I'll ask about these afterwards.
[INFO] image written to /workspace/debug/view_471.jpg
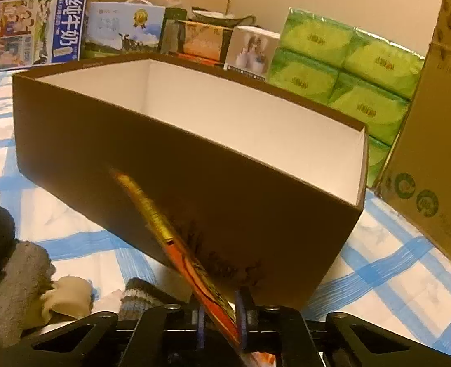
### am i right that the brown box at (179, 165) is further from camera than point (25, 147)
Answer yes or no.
no

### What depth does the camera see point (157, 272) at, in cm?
Looks like 23.5 cm.

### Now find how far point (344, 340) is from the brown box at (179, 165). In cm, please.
Just about 15.1 cm.

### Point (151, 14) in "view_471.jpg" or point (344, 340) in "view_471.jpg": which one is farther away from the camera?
Point (151, 14) in "view_471.jpg" is deeper.

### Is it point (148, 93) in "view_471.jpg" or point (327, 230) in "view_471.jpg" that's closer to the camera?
That's point (327, 230) in "view_471.jpg".

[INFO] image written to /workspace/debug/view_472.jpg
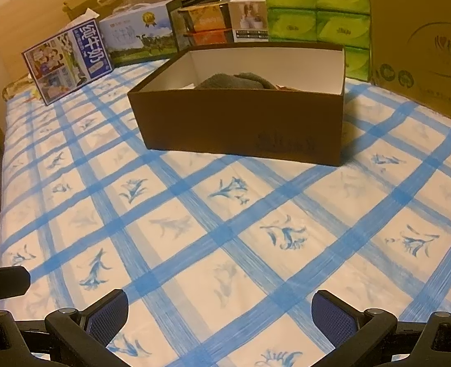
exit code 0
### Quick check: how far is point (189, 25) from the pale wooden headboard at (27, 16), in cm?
Straight line: 111.2 cm.

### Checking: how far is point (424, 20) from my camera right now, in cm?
Point (424, 20) sits about 43.6 cm away.

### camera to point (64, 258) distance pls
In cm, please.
Roughly 38.8 cm from the viewpoint.

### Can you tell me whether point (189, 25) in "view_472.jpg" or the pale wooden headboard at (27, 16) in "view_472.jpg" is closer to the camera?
Point (189, 25) in "view_472.jpg", it seems.

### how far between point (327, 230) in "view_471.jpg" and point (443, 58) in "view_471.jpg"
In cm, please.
Around 37.1 cm, point to point.

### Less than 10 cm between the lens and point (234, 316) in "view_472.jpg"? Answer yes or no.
no

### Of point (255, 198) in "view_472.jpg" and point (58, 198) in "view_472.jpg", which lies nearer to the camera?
Point (255, 198) in "view_472.jpg" is nearer.

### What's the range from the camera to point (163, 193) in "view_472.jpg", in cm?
Looks like 45.8 cm.

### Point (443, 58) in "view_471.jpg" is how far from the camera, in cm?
Looks like 33.6 cm.

